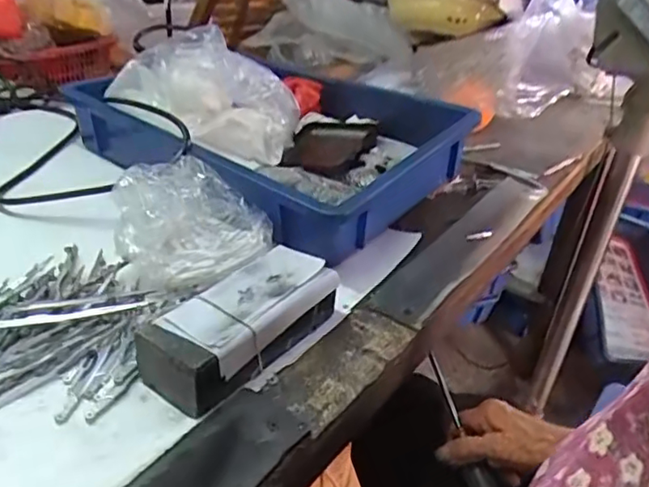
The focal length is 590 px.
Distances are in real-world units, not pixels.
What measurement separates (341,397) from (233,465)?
0.097 m

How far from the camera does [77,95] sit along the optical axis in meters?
0.783

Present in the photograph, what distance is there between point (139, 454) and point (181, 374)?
52 mm

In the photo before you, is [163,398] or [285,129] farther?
[285,129]

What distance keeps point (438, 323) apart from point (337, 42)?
576mm

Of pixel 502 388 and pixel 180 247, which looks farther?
pixel 502 388

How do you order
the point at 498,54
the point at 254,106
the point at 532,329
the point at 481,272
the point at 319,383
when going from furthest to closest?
the point at 532,329, the point at 498,54, the point at 254,106, the point at 481,272, the point at 319,383

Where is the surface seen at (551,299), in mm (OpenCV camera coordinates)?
(477, 118, 1243)

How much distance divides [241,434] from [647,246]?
5.287ft

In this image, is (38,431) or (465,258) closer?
(38,431)

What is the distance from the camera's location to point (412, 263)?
21.82 inches

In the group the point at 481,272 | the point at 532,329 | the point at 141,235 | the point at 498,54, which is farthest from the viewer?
the point at 532,329

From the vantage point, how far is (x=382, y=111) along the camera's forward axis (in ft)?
2.705

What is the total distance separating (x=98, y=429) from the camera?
38.1 centimetres

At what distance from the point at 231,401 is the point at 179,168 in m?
0.250

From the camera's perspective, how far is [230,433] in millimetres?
369

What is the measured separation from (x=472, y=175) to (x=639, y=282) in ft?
3.655

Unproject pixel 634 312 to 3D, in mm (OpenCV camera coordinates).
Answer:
(817, 182, 1557)

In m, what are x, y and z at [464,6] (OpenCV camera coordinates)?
(0.219, -0.371, 0.924)

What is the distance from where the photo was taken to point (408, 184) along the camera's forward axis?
574 millimetres

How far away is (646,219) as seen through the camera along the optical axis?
1.679m

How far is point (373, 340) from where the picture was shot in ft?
1.555

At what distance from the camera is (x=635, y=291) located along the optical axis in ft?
5.219
